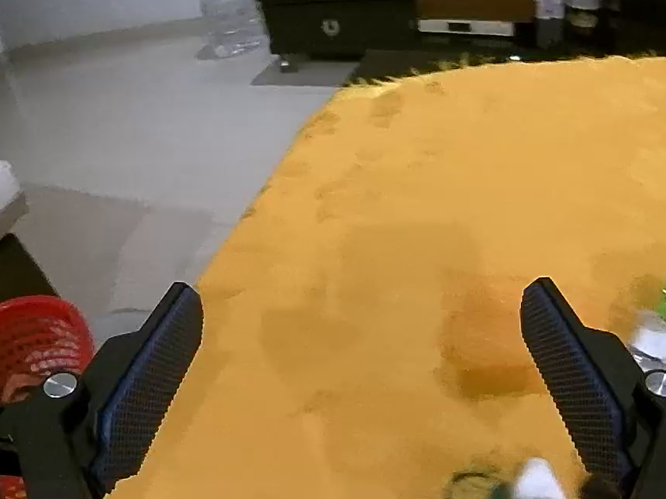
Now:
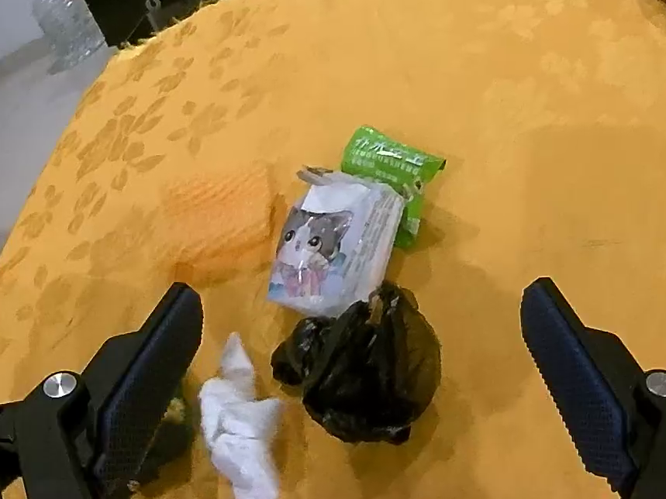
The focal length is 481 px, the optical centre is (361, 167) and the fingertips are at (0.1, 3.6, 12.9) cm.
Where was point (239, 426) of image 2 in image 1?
out of view
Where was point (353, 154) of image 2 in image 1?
out of view
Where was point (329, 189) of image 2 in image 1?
[660, 336]
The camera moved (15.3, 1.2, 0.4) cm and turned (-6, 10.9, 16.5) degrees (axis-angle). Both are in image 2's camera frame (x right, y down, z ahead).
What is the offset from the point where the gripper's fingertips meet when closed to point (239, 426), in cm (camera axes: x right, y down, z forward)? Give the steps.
In image 1: out of view, so can't triangulate
Depth by eye ≈ 17.5 cm
Right of the camera ≈ -5.1 cm
Down from the camera ≈ 10.8 cm
Offset = (right, down, depth) - fingertips = (-5.1, 10.8, 17.5) - (0.1, 3.6, 12.9) = (-5.2, 7.2, 4.6) cm
Between the fingers? no
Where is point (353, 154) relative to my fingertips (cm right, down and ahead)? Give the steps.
In image 1: out of view, so can't triangulate
Depth by eye ≈ 26.9 cm
Right of the camera = (x - centre x) · depth / focal length = (353 - 361) · 26.9 / 481 = -0.4 cm
Down from the camera = (y - centre y) · depth / focal length = (154 - 167) · 26.9 / 481 = -0.7 cm
Offset = (right, down, depth) - fingertips = (-0.4, -0.7, 26.9) - (0.1, 3.6, 12.9) = (-0.5, -4.3, 14.0) cm
Between the fingers? no
